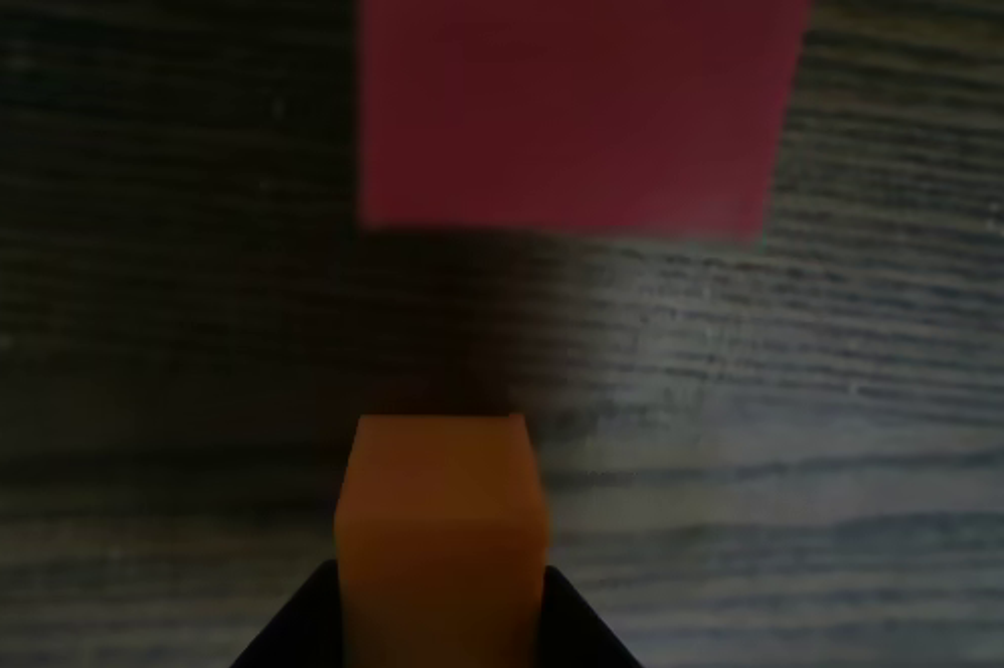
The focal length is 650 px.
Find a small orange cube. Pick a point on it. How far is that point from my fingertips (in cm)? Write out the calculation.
Where the fingertips would meet: at (431, 605), depth ≈ 9.6 cm
Small orange cube: at (441, 510), depth ≈ 7.9 cm
Forward = object depth - fingertip depth = 7.9 - 9.6 = -1.7 cm
Right of the fingertips ≈ 0.1 cm
Down from the fingertips ≈ -1.8 cm
Straight-line distance = √(forward² + right² + down²) = √((-1.7)² + 0.1² + (-1.8)²) = 2.5 cm
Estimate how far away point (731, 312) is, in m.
0.097
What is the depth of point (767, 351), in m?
0.099
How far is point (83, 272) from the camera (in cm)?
9.6
